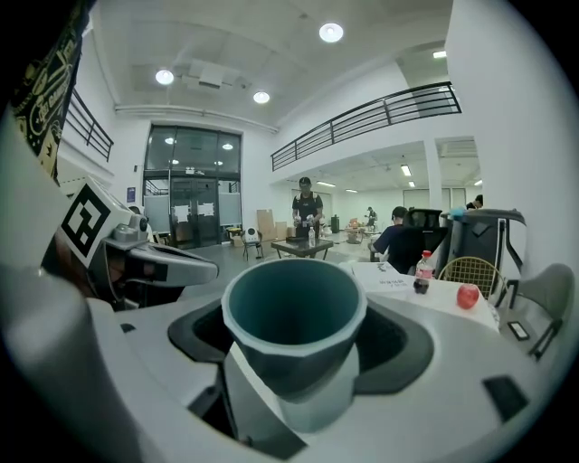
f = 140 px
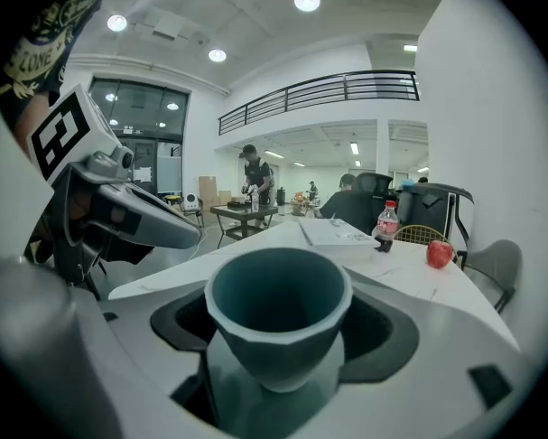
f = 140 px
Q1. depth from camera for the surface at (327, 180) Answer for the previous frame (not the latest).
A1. About 533 cm

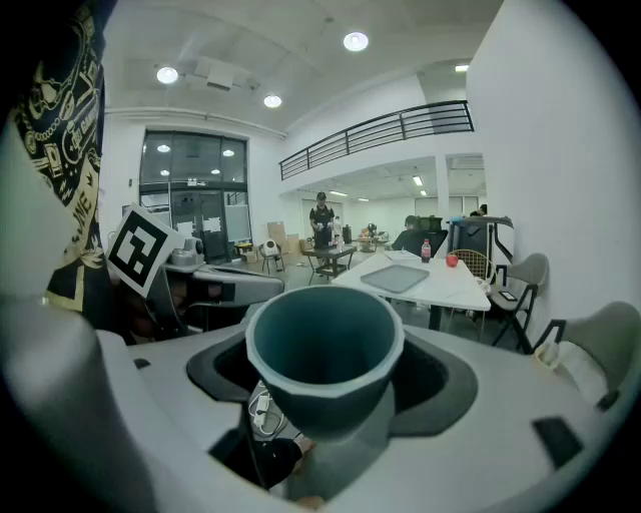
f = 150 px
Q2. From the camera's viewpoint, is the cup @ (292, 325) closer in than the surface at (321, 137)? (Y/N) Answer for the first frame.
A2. Y

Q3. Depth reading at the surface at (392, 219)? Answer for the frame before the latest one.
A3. About 33 cm

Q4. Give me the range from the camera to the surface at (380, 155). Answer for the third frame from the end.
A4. About 286 cm

